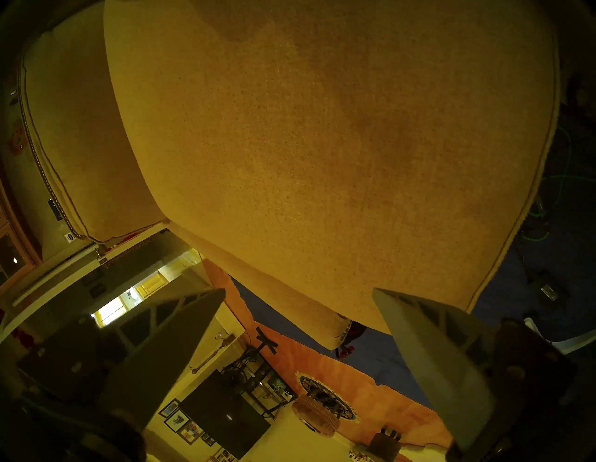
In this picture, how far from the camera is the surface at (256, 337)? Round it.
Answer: Looks like 121 in.
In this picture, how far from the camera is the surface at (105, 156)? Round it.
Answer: Looks like 19 in.
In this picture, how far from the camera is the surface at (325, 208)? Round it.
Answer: Looks like 8 in.
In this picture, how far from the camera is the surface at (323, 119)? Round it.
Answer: Looks like 6 in.
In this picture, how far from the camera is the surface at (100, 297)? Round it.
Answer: Looks like 127 in.
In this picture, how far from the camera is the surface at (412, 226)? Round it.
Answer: Looks like 7 in.
